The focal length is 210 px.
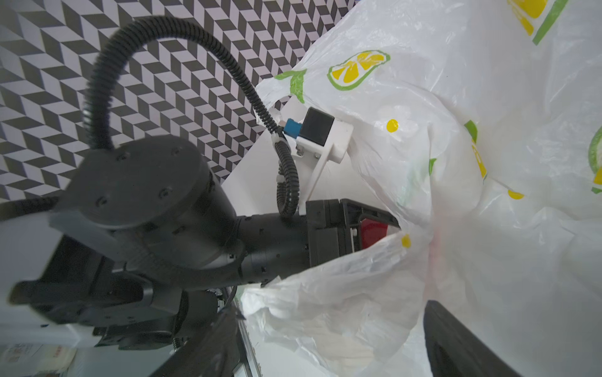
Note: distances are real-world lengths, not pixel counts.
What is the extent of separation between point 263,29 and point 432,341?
521 mm

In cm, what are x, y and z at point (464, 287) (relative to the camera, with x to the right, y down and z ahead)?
(13.8, 8.4, 19.4)

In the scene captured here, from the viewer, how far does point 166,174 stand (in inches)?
4.10

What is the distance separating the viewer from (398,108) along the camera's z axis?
0.621 ft

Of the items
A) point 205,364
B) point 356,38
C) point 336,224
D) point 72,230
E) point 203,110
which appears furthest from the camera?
point 203,110

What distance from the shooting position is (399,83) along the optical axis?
0.192 m

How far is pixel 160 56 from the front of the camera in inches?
14.77

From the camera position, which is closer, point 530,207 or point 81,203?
point 81,203

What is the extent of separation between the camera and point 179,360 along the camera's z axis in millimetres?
61

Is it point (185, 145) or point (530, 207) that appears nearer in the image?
point (185, 145)

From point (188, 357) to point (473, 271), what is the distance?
22.8 cm

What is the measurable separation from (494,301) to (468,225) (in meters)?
0.064

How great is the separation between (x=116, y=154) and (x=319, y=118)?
0.137 metres

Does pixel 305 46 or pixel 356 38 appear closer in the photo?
pixel 356 38

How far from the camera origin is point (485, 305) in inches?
7.18

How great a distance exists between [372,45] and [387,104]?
0.084 m

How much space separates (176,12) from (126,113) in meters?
0.192

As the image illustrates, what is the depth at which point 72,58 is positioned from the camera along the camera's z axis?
32.3cm

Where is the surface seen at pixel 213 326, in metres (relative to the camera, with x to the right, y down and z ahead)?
(-0.036, 0.046, 0.076)

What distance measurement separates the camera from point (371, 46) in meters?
0.233

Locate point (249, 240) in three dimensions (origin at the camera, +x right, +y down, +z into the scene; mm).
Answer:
(-48, 36, 158)

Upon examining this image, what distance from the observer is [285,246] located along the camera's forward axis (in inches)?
6.10

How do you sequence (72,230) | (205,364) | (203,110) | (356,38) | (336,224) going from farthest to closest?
(203,110) → (356,38) → (336,224) → (72,230) → (205,364)
